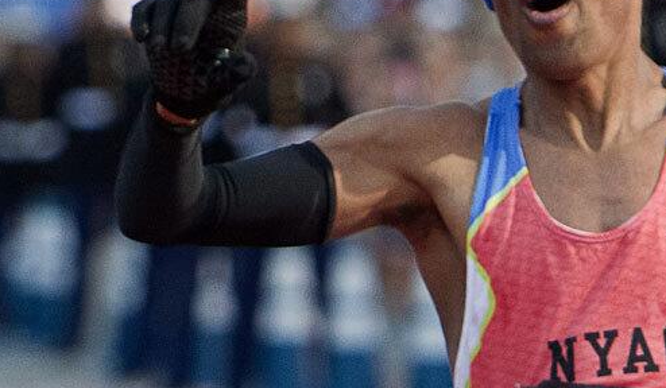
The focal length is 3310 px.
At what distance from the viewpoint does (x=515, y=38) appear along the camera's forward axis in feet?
16.5

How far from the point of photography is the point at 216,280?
19.2 meters

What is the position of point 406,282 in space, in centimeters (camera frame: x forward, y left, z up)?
(1880, -42, -50)

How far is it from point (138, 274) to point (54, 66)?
237cm

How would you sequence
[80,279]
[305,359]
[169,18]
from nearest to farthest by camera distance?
1. [169,18]
2. [305,359]
3. [80,279]

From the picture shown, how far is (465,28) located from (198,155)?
17.2 meters

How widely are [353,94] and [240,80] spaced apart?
1350 cm

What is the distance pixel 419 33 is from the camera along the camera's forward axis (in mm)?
20726

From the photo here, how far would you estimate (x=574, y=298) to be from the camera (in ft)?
16.1

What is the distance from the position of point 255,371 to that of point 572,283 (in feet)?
43.1

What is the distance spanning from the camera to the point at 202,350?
18.4 meters

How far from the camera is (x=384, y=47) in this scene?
2028cm

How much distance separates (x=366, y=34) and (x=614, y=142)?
1567 cm

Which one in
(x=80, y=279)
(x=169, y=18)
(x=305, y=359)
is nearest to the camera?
(x=169, y=18)

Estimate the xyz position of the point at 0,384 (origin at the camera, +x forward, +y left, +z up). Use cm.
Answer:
(1854, 186, -107)

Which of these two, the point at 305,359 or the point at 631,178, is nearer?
the point at 631,178

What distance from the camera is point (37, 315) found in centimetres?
2152

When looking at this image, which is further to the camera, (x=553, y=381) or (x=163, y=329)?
(x=163, y=329)

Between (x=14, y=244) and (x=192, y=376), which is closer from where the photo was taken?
(x=192, y=376)

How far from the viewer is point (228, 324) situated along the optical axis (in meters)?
18.0

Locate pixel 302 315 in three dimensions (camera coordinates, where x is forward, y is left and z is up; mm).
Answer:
(17675, 162, -651)

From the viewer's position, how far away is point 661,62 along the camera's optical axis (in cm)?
1310

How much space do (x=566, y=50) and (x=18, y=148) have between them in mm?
16480
